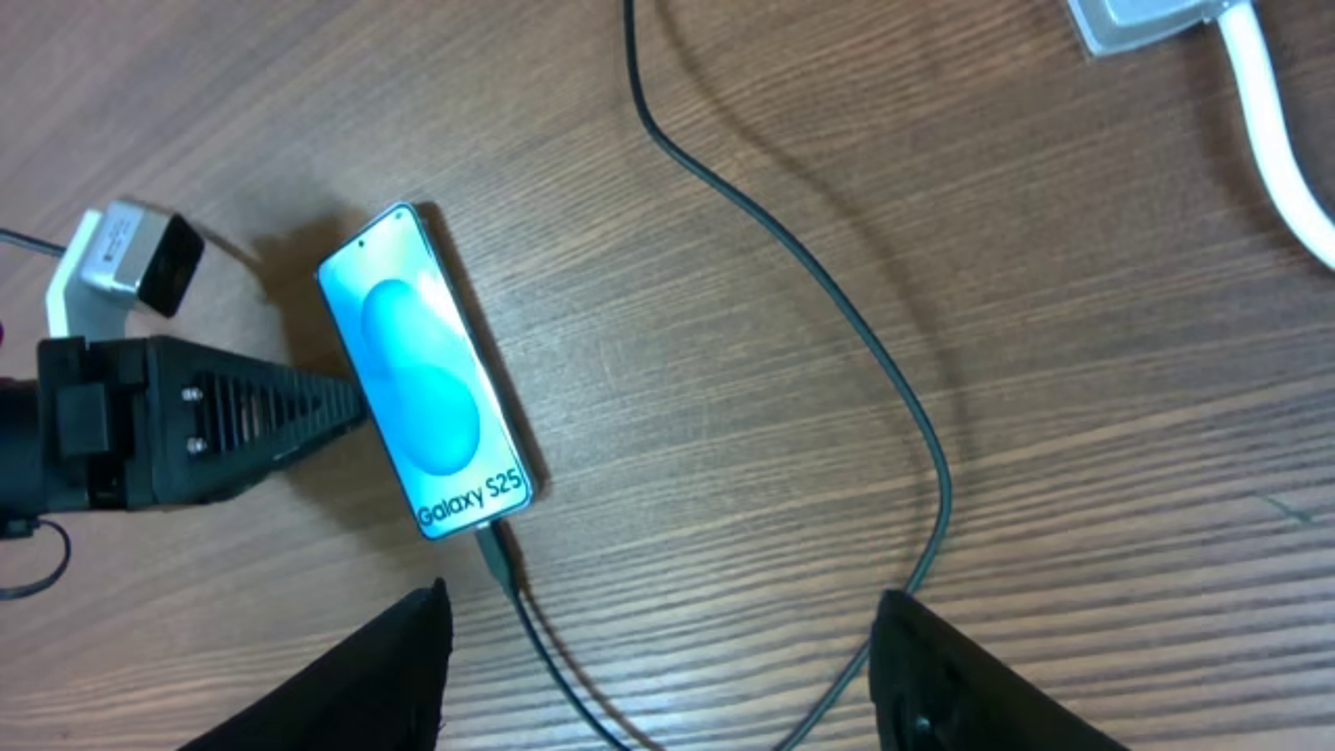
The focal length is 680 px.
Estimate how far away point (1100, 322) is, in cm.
21.7
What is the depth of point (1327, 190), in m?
0.194
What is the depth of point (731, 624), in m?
0.273
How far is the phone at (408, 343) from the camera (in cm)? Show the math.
True span: about 14.4 cm
Edge pixels: (361, 229), (483, 520)
Span in pixels = sqrt((483 - 361)^2 + (520 - 229)^2) = 316 px
Depth = focal length * true span / span in pixels = 680 * 14.4 / 316 = 31.0 cm
